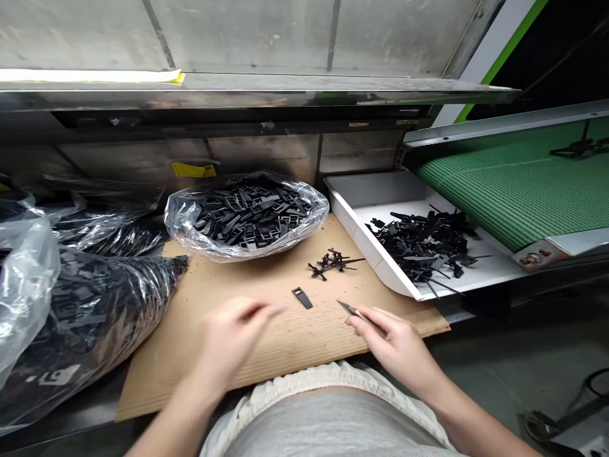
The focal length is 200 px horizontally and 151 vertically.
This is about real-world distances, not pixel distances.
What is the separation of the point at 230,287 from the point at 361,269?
0.970ft

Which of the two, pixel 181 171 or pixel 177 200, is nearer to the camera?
pixel 177 200

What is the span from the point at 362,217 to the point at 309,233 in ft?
0.843

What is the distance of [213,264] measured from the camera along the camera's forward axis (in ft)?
1.548

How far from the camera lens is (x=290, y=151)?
19.83 inches

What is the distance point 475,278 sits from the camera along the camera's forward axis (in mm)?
406

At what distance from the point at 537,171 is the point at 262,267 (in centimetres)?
64.6

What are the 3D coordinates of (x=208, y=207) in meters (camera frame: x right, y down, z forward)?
(-0.198, -0.058, 0.416)

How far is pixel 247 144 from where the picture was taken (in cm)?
47.0

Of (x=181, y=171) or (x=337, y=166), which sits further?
(x=337, y=166)

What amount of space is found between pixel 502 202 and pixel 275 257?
0.483m

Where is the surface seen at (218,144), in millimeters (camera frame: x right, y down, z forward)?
(-192, -253, 455)

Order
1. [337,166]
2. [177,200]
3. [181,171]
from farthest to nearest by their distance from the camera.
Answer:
1. [337,166]
2. [181,171]
3. [177,200]

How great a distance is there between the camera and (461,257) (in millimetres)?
466

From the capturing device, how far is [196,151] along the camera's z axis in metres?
0.445

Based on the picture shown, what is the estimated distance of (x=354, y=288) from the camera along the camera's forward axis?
433 millimetres

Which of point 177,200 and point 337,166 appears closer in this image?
point 177,200

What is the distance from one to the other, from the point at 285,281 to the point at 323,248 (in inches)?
5.90

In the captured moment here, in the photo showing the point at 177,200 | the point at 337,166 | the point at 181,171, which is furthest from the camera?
the point at 337,166

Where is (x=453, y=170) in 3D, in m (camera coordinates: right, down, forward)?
(0.335, -0.174, 0.451)

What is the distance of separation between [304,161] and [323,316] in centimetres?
51.9

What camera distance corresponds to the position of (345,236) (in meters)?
0.557

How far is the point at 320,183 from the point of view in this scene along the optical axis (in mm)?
607
